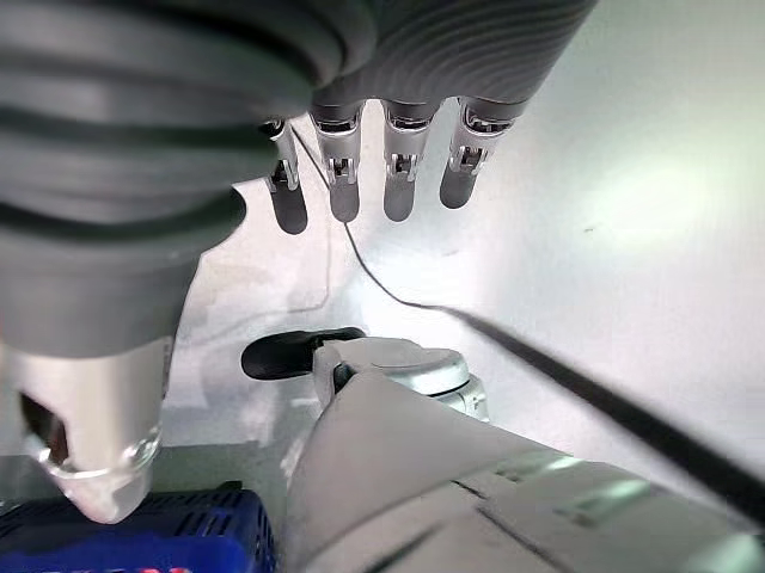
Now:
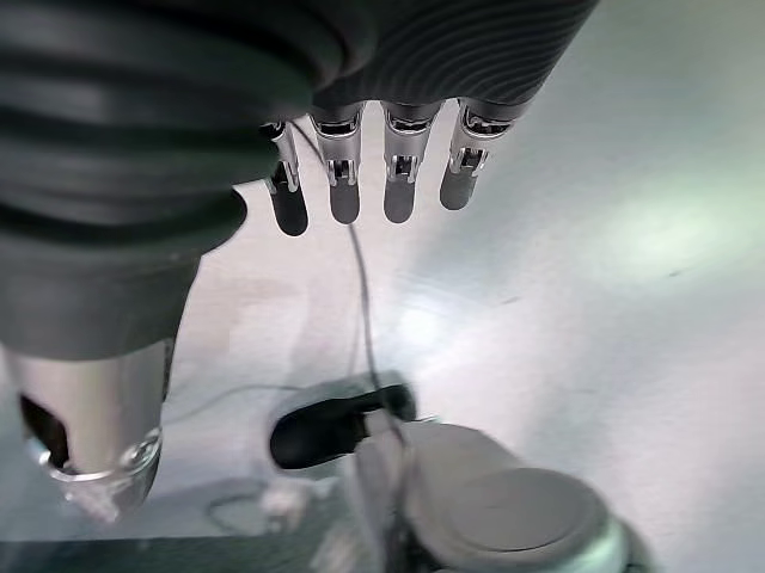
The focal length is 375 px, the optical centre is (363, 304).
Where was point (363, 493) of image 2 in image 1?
[314, 388]
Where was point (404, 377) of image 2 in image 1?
[360, 322]
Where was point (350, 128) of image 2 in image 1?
on the gripper
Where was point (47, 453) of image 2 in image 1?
on the gripper
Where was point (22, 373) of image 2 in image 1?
on the gripper
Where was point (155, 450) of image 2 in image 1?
on the gripper
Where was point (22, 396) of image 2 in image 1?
on the gripper
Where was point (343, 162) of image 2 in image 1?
on the gripper
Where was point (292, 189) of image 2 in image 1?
on the gripper
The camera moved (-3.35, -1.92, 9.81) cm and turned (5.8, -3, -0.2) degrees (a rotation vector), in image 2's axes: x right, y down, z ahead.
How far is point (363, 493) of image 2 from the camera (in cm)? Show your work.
In image 1: (314, 388)
Lens distortion: small
Without the rotation = (314, 388) rotated by (-5.8, 3, 0.2) degrees = (332, 428)
Parallax in y = 428 - 493 = -65 px
Pixels from centre = 428 - 304 = 124 px
Depth = (focal length * move down - pixels from centre * move ahead) / parallax = (375 * (-1.92) - 124 * 9.81) / (-65) = (-720 - 1216.44) / (-65) = -1936.44 / (-65) = 29.8 cm
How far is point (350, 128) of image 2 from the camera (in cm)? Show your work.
In image 1: it moves with the camera, so can't triangulate
Estimated depth: about 11.9 cm
